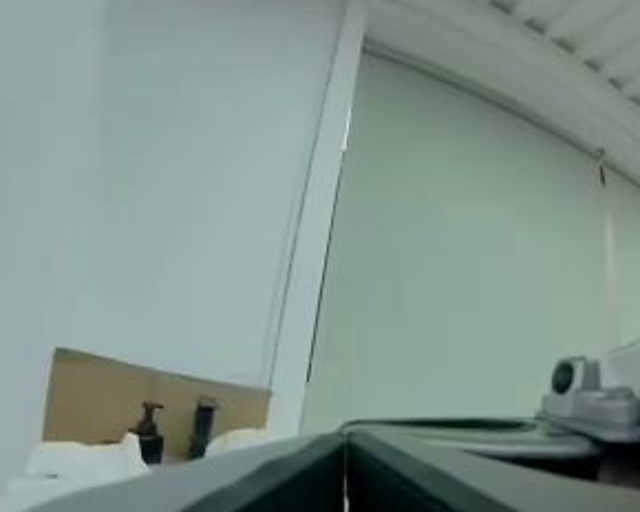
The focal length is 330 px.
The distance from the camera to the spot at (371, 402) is 42.5in.
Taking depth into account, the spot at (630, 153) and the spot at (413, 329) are 79.7in apart.
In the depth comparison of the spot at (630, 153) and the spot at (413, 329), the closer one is the spot at (413, 329).
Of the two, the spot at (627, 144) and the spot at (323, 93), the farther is the spot at (627, 144).
